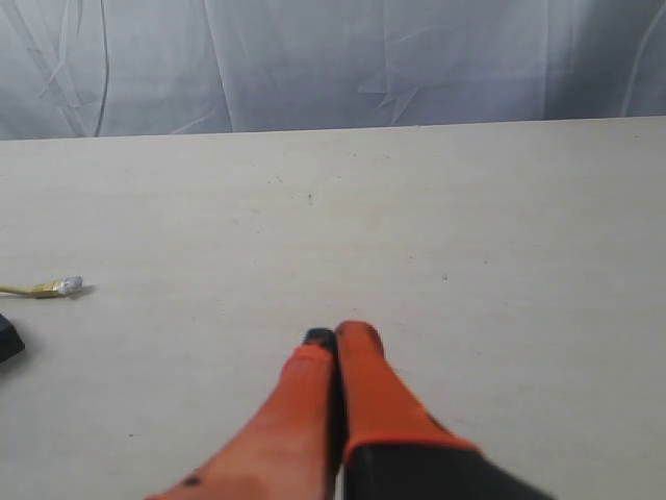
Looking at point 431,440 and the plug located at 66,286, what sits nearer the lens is point 431,440.
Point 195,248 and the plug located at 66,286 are 11.1 centimetres apart.
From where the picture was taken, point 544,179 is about 55.7 centimetres away.
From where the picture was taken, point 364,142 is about 66.6 centimetres away.
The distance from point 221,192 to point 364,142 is 20.4 centimetres.
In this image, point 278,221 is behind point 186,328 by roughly 12.0 centimetres.
